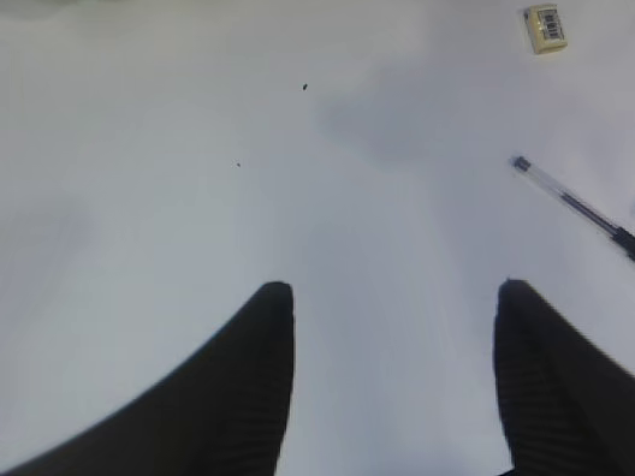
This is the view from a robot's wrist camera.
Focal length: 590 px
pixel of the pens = (603, 224)
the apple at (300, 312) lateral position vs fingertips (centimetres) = No apple in view
